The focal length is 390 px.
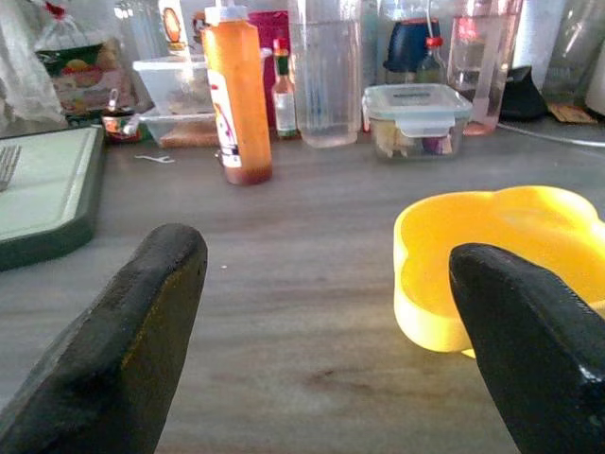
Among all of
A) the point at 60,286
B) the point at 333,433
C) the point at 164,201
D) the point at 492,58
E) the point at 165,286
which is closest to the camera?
the point at 165,286

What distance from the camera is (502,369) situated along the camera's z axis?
0.077m

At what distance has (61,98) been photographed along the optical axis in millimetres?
627

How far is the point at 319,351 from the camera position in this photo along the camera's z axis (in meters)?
0.199

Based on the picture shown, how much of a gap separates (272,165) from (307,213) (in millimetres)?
126

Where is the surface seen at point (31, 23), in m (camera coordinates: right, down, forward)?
(-0.475, -0.350, 0.667)

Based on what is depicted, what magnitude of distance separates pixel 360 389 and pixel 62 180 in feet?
1.201

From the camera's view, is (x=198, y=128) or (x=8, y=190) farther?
(x=198, y=128)

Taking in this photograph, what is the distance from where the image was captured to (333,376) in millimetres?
184

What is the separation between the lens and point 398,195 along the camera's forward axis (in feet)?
1.148

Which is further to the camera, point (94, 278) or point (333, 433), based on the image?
point (94, 278)

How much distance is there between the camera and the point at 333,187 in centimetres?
37.5

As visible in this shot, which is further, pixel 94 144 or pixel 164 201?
pixel 94 144

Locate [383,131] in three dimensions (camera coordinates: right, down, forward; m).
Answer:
(0.086, -0.102, 0.420)

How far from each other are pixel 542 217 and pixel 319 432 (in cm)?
16.5

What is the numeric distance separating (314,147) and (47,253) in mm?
308

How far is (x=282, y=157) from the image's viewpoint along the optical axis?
461 millimetres

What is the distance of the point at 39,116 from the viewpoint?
751 mm

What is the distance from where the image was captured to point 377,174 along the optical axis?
39.5 centimetres

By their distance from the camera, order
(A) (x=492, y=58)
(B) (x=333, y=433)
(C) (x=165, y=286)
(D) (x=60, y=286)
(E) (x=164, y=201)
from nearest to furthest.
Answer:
(C) (x=165, y=286)
(B) (x=333, y=433)
(D) (x=60, y=286)
(E) (x=164, y=201)
(A) (x=492, y=58)

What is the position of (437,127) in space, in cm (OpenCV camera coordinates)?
(13.3, -9.7, 38.2)

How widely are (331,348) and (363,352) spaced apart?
0.055 feet

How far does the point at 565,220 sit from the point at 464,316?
15.3 centimetres
